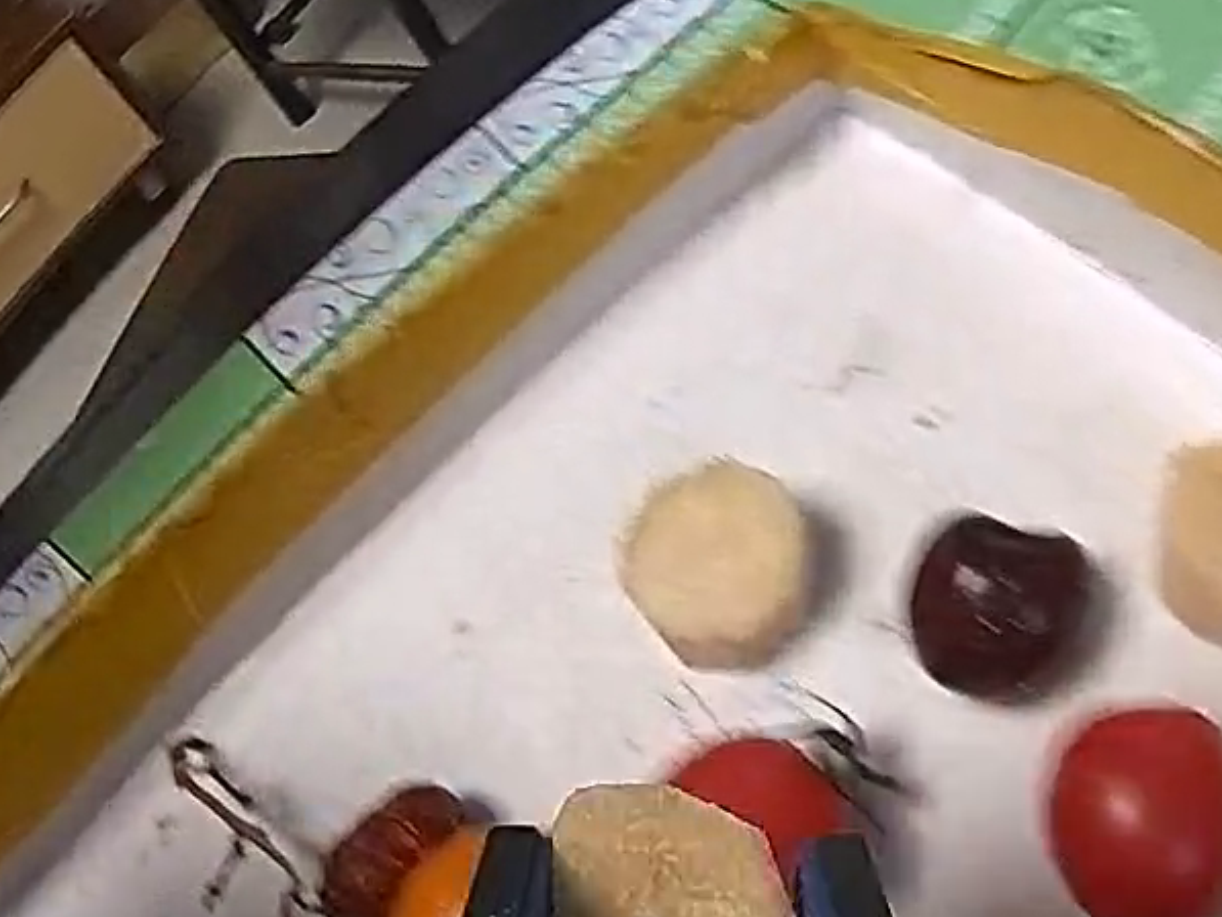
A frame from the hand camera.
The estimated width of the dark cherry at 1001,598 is 26 millimetres.
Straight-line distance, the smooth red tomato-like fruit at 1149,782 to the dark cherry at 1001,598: 35 millimetres.
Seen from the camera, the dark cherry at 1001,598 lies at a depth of 178 millimetres.
